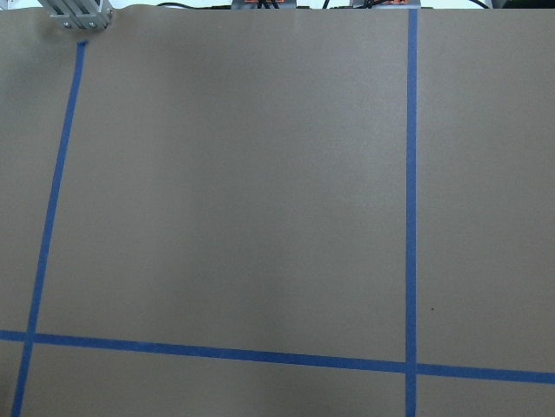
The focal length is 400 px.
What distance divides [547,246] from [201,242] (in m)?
0.355

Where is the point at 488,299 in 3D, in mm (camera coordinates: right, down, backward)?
(208, 90, -396)

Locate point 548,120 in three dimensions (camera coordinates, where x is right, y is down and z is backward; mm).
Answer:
(292, -95, -430)

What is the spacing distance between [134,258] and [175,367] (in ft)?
0.400

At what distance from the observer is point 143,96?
478 millimetres

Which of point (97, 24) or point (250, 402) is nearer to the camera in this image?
point (250, 402)

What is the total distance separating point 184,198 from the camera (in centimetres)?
44.6

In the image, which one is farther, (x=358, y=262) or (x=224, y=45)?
(x=224, y=45)

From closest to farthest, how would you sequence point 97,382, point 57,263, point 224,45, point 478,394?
point 478,394 → point 97,382 → point 57,263 → point 224,45

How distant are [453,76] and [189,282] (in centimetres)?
37.0

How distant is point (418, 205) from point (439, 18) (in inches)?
8.92

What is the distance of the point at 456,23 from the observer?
0.464m

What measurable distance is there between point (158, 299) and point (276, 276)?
127mm

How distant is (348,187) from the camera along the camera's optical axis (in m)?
0.433

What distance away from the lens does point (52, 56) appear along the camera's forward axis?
501 millimetres

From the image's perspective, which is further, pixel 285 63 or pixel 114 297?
pixel 285 63

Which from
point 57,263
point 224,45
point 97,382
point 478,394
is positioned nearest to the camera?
point 478,394

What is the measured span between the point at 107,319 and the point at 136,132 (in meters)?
0.211

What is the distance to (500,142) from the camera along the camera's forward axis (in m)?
0.429

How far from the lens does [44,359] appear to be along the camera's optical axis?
0.420 m

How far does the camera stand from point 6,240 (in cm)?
45.3

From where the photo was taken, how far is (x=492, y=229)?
0.410 m

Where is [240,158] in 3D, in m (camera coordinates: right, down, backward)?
(-0.041, -0.056, -0.450)
